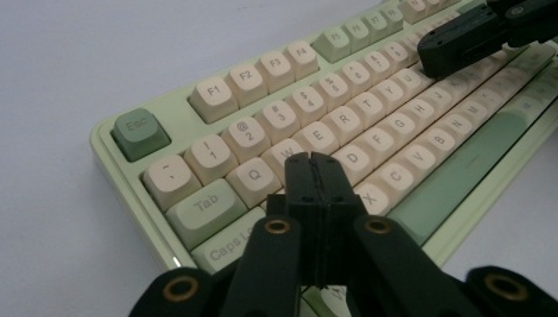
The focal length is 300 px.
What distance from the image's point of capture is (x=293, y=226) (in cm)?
7.1

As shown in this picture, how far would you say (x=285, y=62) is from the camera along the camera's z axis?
162mm

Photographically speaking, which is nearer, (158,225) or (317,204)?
(317,204)

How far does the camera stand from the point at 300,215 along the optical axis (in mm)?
78

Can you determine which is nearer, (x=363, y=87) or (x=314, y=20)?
(x=363, y=87)

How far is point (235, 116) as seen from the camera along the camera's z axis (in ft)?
0.486

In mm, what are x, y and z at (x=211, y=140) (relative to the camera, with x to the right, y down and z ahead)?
(-29, -8, 131)

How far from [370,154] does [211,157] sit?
0.245 feet

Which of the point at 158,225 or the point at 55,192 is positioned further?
the point at 55,192

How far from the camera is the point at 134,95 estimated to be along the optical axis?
18.7cm

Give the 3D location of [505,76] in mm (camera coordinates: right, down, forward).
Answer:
(147, -54, 196)

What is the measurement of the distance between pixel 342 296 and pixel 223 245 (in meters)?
0.046

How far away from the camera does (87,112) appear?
0.176 m

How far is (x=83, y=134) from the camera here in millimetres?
166

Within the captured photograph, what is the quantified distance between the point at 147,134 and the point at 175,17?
0.506ft

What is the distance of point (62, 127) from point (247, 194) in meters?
0.121

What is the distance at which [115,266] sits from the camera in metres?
0.130
